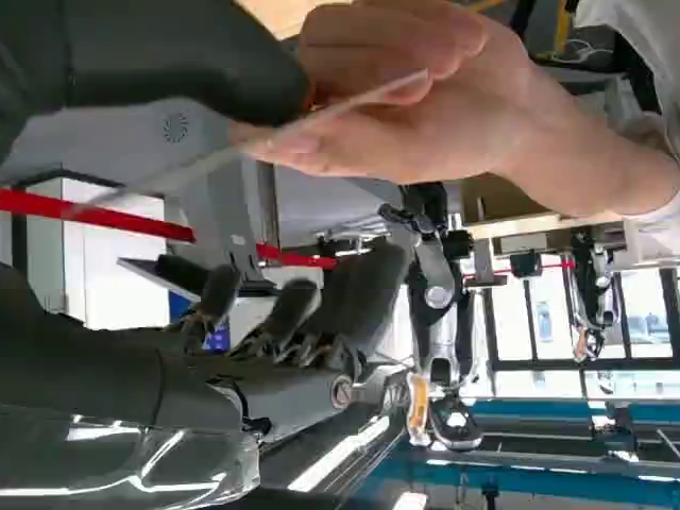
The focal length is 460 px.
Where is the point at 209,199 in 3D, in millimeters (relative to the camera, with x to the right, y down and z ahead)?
(-373, -159, 1291)

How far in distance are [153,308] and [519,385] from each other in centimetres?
663.3

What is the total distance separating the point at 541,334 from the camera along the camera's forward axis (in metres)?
8.02

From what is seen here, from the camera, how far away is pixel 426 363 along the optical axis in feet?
5.86

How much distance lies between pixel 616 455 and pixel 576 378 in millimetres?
4102

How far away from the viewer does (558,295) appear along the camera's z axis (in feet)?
26.02

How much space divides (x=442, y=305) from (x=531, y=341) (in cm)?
707.0

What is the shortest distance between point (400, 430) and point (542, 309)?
12.789 ft

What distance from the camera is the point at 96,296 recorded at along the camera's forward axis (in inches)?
122.97

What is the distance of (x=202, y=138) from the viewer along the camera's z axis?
1319 mm

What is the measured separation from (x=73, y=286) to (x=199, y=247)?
84.81 inches

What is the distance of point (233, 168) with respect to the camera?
4.630 ft

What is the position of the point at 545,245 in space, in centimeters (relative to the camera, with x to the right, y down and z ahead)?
(201.7, -8.8, 468.5)

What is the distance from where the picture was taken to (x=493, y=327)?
8.39 metres

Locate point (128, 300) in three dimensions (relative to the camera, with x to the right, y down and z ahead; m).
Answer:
(-1.637, 0.348, 3.428)

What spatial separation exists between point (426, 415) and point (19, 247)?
3.06 metres

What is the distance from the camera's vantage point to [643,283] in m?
7.50

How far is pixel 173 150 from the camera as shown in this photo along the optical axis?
1350 mm
